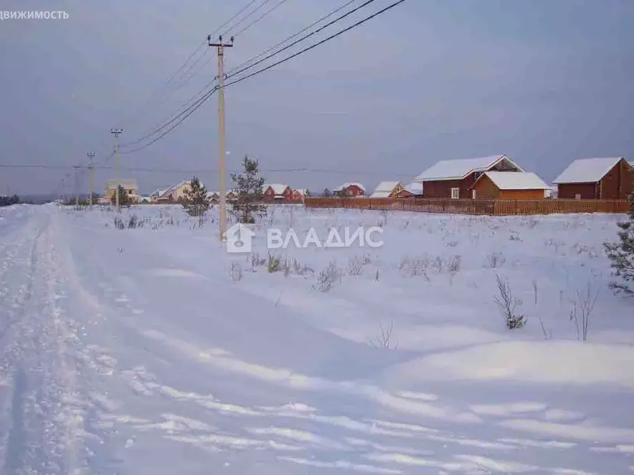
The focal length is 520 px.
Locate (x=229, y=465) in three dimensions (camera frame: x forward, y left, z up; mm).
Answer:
(3447, 586, -1520)

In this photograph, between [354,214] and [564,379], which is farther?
[354,214]

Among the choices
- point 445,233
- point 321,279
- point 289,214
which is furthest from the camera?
point 289,214

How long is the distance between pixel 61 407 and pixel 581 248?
14.5 meters

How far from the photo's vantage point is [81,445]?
3616 mm

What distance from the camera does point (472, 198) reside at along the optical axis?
50.1 metres

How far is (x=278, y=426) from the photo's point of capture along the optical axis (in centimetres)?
406

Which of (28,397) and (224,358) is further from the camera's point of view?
(224,358)

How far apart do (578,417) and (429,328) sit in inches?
109

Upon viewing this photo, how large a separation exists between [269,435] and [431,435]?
4.05 feet

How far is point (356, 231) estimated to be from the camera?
2244cm

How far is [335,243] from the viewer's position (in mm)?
17882

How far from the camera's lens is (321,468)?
3408 mm

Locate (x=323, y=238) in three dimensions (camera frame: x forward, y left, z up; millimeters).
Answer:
(19732, -254, -54)

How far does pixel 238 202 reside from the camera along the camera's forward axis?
2541 centimetres

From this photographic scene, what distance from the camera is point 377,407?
455 cm

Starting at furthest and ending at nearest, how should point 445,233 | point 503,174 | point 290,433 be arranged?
point 503,174, point 445,233, point 290,433

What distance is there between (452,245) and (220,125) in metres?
8.95

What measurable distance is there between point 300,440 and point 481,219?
30.8 meters

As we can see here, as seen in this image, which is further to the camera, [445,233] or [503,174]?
[503,174]

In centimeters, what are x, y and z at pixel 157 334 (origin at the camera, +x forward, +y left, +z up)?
(674, 209, -127)

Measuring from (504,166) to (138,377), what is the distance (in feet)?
166

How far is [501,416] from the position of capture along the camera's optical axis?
436 centimetres
